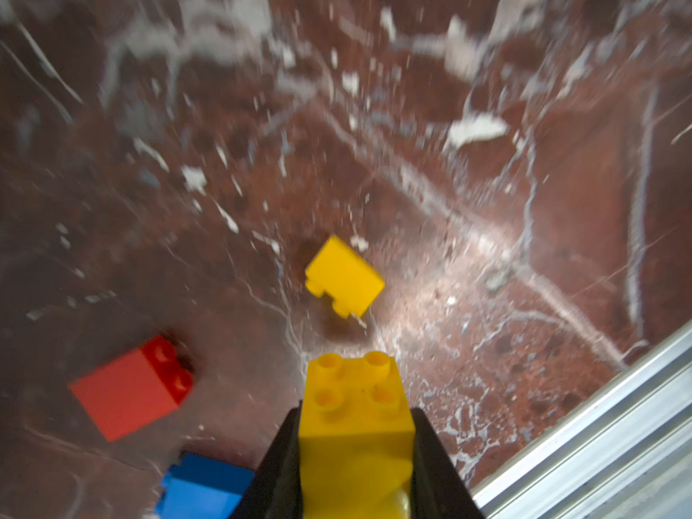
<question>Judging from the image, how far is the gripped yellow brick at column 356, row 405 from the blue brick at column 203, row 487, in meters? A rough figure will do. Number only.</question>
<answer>0.12</answer>
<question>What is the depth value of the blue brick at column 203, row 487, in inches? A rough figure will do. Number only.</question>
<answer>6</answer>
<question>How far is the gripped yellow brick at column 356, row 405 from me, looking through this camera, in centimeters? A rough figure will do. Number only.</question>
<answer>9</answer>
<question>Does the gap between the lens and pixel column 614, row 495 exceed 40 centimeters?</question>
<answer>no</answer>
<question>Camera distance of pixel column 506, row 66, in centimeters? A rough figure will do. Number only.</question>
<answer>13</answer>
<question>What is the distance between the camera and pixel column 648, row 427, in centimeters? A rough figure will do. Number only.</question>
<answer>16</answer>
